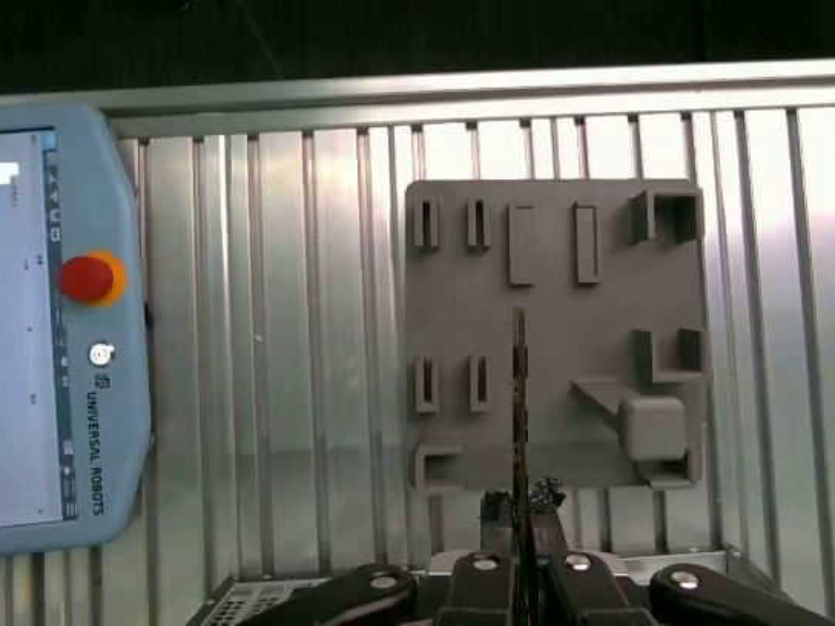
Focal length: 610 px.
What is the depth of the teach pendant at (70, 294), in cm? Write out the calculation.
Real size ≈ 29.0 cm
Opposite edges: (70, 105), (70, 546)
Size in the image = 546 - 105 = 441 px
Depth = focal length * real size / size in the image = 610 * 29.0 / 441 = 40.1 cm
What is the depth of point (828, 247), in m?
0.443
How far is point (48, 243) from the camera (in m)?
0.400
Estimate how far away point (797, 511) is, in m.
0.430
